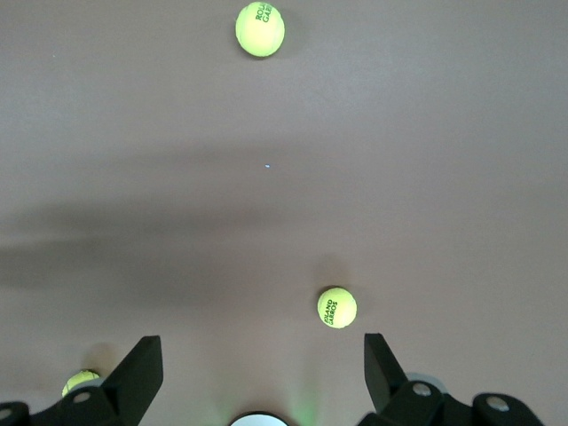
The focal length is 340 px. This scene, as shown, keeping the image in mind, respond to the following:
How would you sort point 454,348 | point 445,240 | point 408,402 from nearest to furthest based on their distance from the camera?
1. point 408,402
2. point 445,240
3. point 454,348

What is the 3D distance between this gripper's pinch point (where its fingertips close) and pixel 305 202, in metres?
0.430

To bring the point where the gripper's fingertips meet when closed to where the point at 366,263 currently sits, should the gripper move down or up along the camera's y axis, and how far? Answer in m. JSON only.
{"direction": "down", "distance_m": 0.028}

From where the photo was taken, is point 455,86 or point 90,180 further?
point 90,180

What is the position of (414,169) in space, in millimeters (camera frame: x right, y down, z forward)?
(213, -75, 567)

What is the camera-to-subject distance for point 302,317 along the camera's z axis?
65.1 centimetres

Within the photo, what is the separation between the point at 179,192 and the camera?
1.902ft

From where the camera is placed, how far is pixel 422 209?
1.926 feet

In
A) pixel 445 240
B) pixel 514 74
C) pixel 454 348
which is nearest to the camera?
pixel 514 74

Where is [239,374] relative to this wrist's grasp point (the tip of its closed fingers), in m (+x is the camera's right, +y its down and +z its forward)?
(-0.084, 0.265, 0.528)

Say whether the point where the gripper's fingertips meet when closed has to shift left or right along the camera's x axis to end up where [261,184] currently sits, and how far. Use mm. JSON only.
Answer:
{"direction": "left", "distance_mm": 31}

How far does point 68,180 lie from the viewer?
1.884ft

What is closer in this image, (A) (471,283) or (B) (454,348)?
(A) (471,283)

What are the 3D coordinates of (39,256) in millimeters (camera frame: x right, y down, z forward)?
(-446, 75, 615)

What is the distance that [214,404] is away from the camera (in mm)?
714

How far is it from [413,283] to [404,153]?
0.787ft

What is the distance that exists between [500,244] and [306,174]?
370 mm

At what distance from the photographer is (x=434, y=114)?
21.30 inches

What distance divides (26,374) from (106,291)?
0.894 feet

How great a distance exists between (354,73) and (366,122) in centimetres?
7.6

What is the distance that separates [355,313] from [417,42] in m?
0.447

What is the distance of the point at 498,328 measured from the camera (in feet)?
2.160

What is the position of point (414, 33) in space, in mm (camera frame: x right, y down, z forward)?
(190, -269, 506)

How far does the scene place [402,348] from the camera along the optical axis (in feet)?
2.203

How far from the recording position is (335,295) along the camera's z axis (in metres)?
0.587

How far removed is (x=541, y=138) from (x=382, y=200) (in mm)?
273

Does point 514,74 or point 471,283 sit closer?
point 514,74
